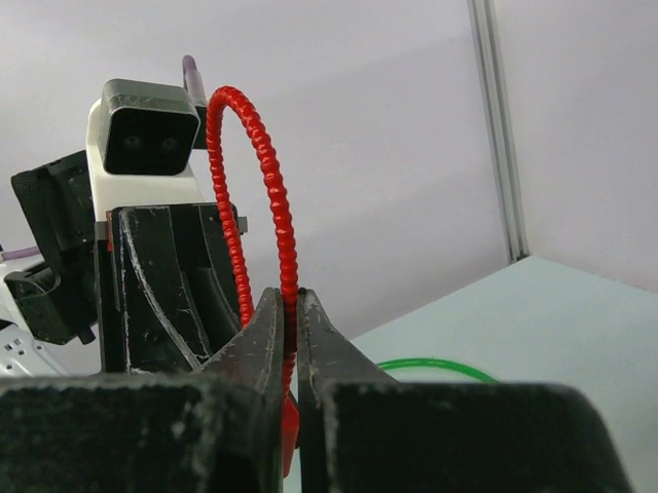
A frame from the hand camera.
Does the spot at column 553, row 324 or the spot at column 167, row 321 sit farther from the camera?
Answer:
The spot at column 553, row 324
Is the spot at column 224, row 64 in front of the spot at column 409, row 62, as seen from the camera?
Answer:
Yes
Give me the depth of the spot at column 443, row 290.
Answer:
0.942 meters
